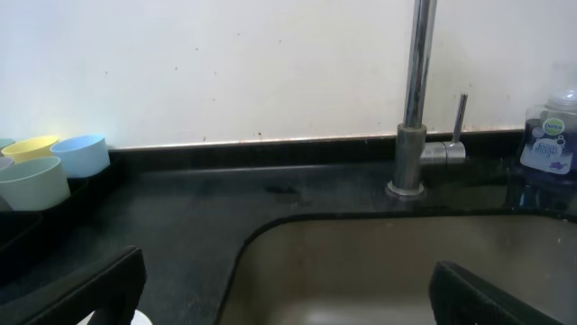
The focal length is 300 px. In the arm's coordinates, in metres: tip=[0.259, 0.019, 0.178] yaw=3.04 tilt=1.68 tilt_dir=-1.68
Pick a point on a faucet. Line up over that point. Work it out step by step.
Faucet: pixel (415, 107)
Going straight down, the gripper lands: below the image
Gap right in the image ≈ 0.134 m
Gap up in the image ≈ 0.302 m
Image right, in the arm's axes = (cos(yaw), sin(yaw)) = (cos(3.04), sin(3.04)) = (-0.995, 0.101)
Image up, in the arm's axes = (-sin(yaw), cos(yaw)) = (-0.101, -0.995)
Move = gap right × image right + gap up × image up = 0.134 × (-0.995, 0.101) + 0.302 × (-0.101, -0.995) = (-0.164, -0.287) m
Goal = tip + move = (0.259, 0.019) + (-0.164, -0.287) = (0.095, -0.268) m
Length of the move = √((-0.164)² + (-0.287)²) = 0.331 m
Already lined up (within 0.02 m)? 0.331 ≥ 0.02, so no
